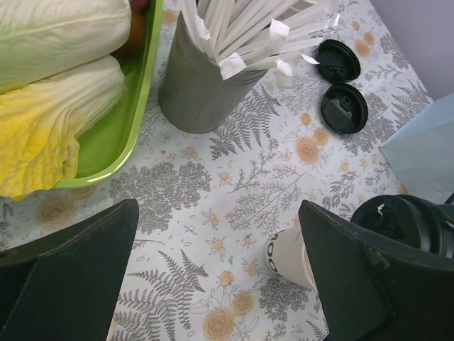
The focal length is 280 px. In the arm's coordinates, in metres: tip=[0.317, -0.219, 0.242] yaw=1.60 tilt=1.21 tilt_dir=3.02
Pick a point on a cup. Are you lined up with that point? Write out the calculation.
Cup: pixel (286, 253)
Spot straight below the gripper: (157, 236)
Error right in the picture ≈ 0.137 m
Error up in the picture ≈ -0.020 m
Picture right, in the arm's axes = (cos(yaw), sin(yaw)) = (cos(1.60), sin(1.60)) = (-0.029, 1.000)
Picture up, in the arm's axes = (-sin(yaw), cos(yaw)) = (-1.000, -0.029)
Move = error right * picture right + error up * picture up = 0.137 * (-0.029, 1.000) + (-0.020) * (-1.000, -0.029) = (0.016, 0.138) m
Target = tip + move = (0.317, -0.219) + (0.016, 0.138) = (0.333, -0.081) m
Distance to move = sqrt(0.016^2 + 0.138^2) = 0.139 m
Lined up (within 0.02 m)? 0.139 >= 0.02, so no
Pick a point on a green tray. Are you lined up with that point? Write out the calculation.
Green tray: pixel (108, 145)
Spot straight below the gripper: (157, 236)
Error right in the picture ≈ -0.070 m
Error up in the picture ≈ 0.108 m
Picture right, in the arm's axes = (cos(yaw), sin(yaw)) = (cos(1.60), sin(1.60)) = (-0.029, 1.000)
Picture up, in the arm's axes = (-sin(yaw), cos(yaw)) = (-1.000, -0.029)
Move = error right * picture right + error up * picture up = -0.070 * (-0.029, 1.000) + 0.108 * (-1.000, -0.029) = (-0.106, -0.073) m
Target = tip + move = (0.317, -0.219) + (-0.106, -0.073) = (0.211, -0.292) m
Distance to move = sqrt((-0.106)^2 + (-0.073)^2) = 0.129 m
Lined up (within 0.02 m)? 0.129 >= 0.02, so no
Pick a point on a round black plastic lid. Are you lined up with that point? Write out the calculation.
Round black plastic lid: pixel (344, 106)
Spot straight below the gripper: (157, 236)
Error right in the picture ≈ 0.307 m
Error up in the picture ≈ 0.233 m
Picture right, in the arm's axes = (cos(yaw), sin(yaw)) = (cos(1.60), sin(1.60)) = (-0.029, 1.000)
Picture up, in the arm's axes = (-sin(yaw), cos(yaw)) = (-1.000, -0.029)
Move = error right * picture right + error up * picture up = 0.307 * (-0.029, 1.000) + 0.233 * (-1.000, -0.029) = (-0.242, 0.300) m
Target = tip + move = (0.317, -0.219) + (-0.242, 0.300) = (0.075, 0.081) m
Distance to move = sqrt((-0.242)^2 + 0.300^2) = 0.385 m
Lined up (within 0.02 m)? 0.385 >= 0.02, so no
